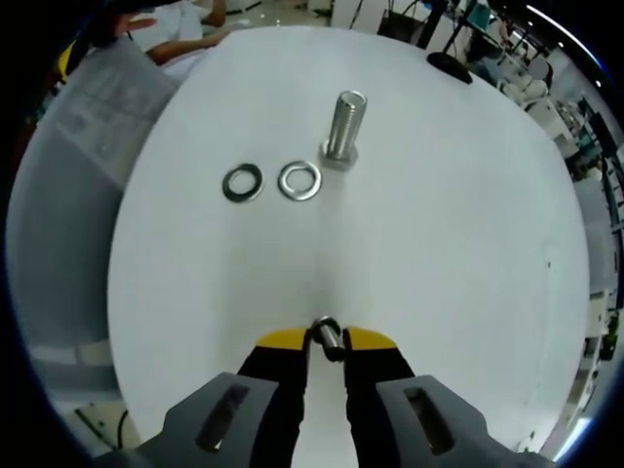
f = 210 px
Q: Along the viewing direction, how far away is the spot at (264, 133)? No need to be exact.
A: 0.17 meters
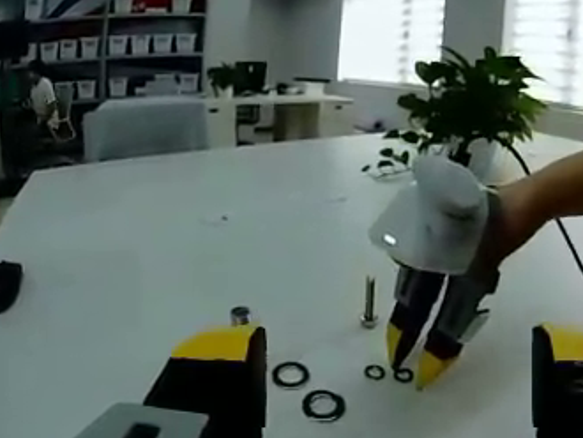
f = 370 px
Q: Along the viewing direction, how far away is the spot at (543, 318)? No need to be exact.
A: 0.36 meters
